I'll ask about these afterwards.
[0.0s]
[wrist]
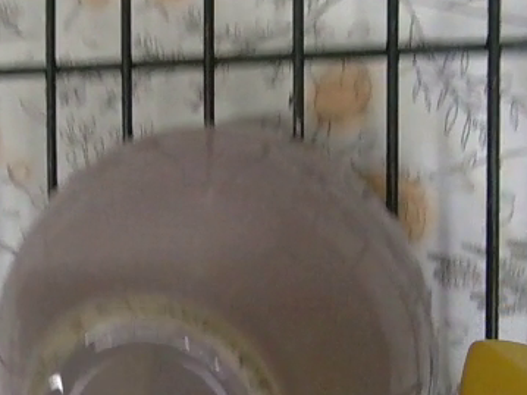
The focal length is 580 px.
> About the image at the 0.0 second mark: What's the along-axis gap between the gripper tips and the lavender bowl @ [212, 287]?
1.9 centimetres
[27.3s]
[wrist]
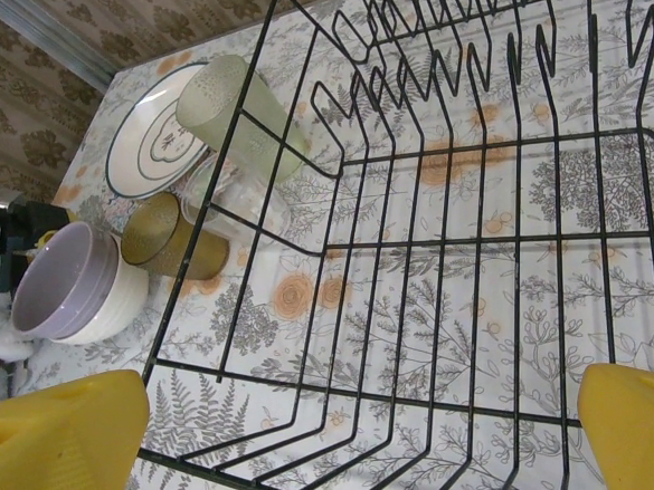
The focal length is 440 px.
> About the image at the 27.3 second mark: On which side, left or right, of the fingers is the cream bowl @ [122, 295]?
left
